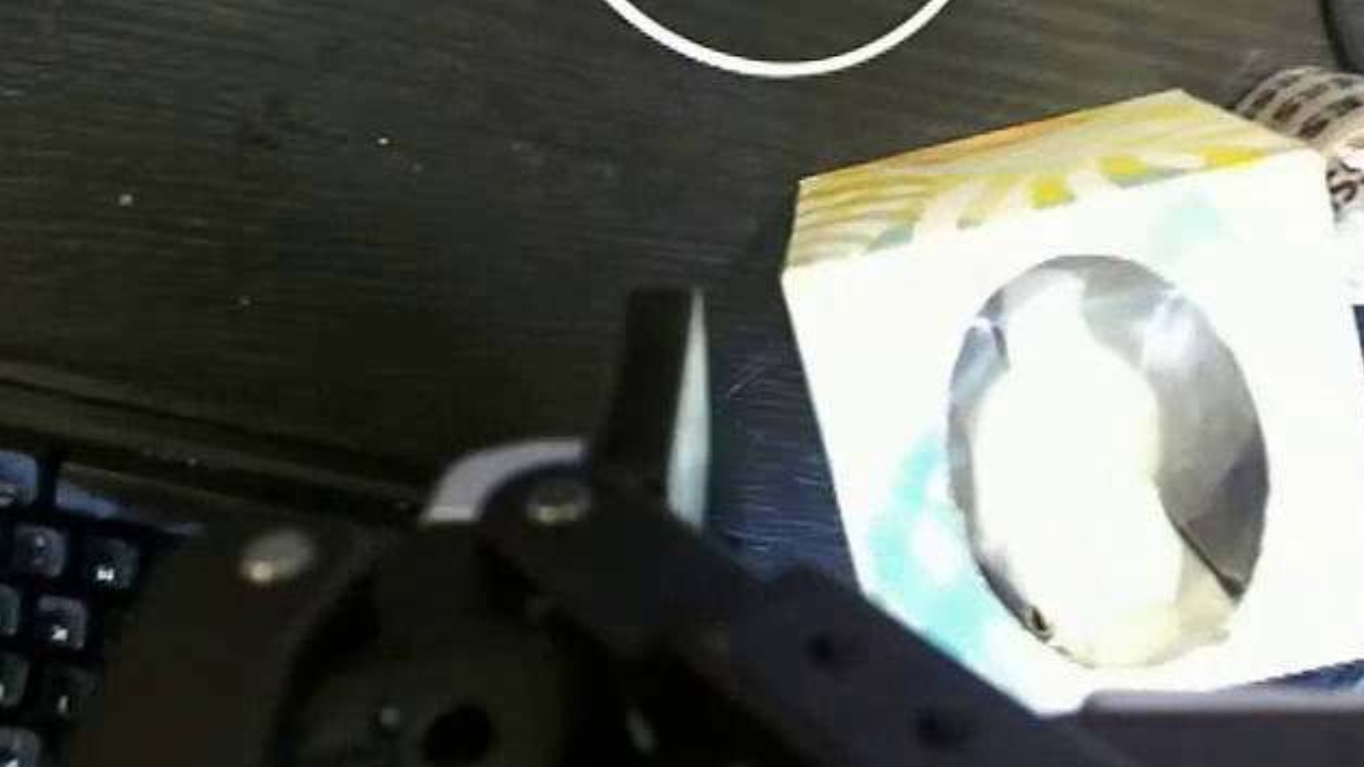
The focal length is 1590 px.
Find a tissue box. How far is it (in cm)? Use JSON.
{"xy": [1061, 274], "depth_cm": 33.3}
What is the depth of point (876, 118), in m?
0.46
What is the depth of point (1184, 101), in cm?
43.0
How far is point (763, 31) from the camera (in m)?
0.45
